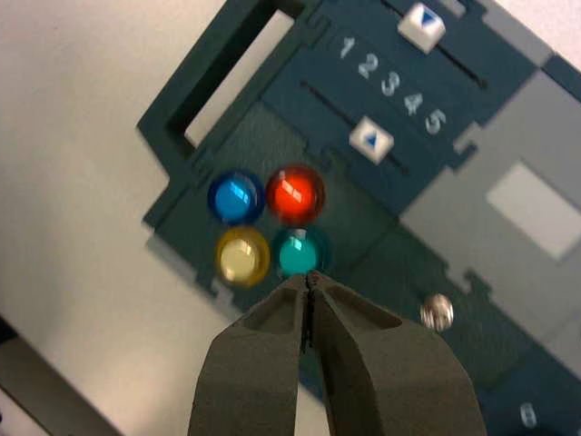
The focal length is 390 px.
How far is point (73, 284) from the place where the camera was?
1.110ft

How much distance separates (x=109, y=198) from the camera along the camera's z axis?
323 mm

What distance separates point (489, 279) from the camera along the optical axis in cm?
20.3

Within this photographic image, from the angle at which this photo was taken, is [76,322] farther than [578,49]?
Yes

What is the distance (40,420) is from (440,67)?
544 mm

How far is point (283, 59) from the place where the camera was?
0.205 m

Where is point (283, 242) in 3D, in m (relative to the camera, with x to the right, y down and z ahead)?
(-0.004, 0.013, 0.209)

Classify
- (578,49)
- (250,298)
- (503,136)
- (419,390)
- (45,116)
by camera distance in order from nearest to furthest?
(419,390)
(503,136)
(250,298)
(578,49)
(45,116)

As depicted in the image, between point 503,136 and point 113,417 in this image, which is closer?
point 503,136

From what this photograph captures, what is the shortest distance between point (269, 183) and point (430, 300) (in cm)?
10.8

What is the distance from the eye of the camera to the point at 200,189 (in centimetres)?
22.0

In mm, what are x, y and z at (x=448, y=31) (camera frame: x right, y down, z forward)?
(79, -93, 191)

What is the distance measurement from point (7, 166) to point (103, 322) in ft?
0.529

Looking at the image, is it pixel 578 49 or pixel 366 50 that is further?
pixel 578 49

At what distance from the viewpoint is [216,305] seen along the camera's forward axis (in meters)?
0.227

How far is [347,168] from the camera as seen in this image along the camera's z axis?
20.6cm

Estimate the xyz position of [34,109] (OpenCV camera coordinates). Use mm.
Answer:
(-219, -93, 324)

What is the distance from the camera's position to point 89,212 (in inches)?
12.89

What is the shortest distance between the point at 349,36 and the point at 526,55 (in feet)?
0.285

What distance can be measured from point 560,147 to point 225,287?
190 millimetres

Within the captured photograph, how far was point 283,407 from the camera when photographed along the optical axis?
0.227 ft

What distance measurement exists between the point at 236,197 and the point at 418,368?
0.494 feet

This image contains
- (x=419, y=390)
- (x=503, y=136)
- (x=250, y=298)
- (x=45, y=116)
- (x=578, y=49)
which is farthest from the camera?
(x=45, y=116)
